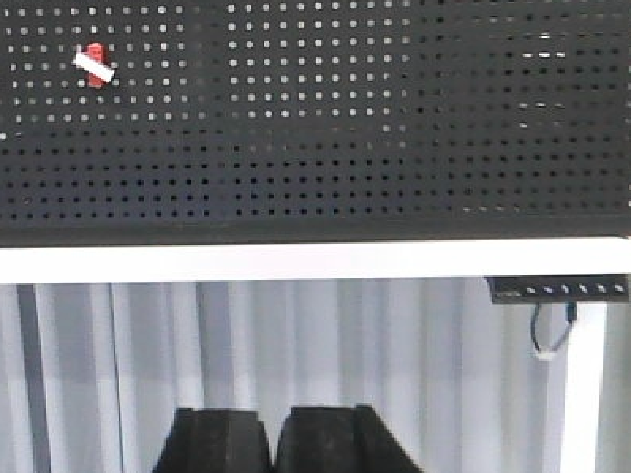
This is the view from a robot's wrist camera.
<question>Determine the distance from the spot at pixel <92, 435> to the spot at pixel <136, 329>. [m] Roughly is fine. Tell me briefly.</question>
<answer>Best guess: 0.3m.</answer>
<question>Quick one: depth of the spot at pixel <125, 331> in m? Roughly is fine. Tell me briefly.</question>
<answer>I'd estimate 1.5m.</answer>
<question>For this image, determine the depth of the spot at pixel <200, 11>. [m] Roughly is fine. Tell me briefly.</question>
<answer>Around 0.7m.</answer>
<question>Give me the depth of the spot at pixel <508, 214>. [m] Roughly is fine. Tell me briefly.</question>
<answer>0.8m from the camera.</answer>
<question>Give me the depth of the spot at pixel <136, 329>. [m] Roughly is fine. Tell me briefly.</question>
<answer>I'd estimate 1.5m.</answer>
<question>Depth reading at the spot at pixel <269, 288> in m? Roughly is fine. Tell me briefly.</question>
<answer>It's 1.5m away.</answer>
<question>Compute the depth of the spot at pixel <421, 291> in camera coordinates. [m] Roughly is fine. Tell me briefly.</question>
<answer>Roughly 1.5m.</answer>
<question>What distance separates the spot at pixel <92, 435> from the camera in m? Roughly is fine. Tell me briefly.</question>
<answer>1.6m or so.</answer>
